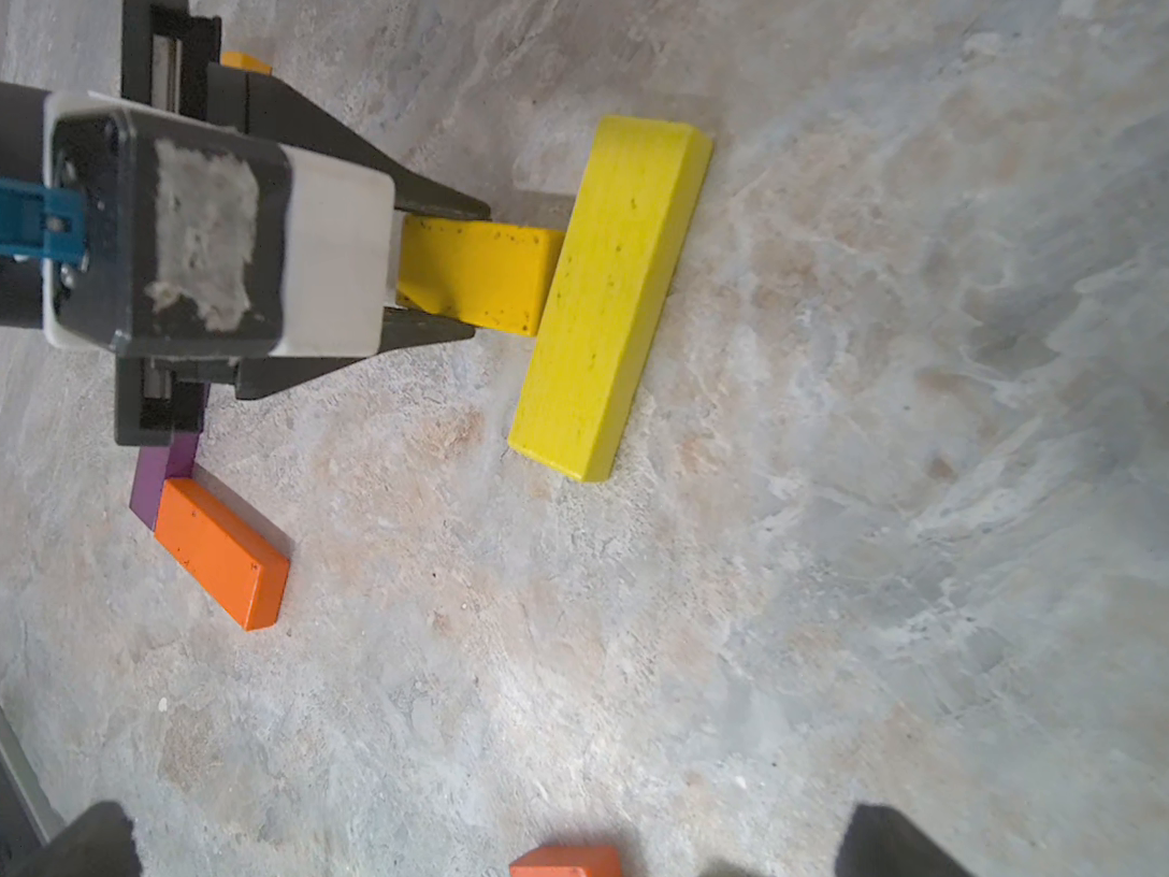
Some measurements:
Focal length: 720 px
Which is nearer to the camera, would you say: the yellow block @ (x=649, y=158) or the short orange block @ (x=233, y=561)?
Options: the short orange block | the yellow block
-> the yellow block
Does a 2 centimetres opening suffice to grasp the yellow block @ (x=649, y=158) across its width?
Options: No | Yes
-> No
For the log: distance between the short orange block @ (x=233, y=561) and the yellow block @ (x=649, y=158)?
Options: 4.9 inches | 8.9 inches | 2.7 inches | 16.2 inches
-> 8.9 inches
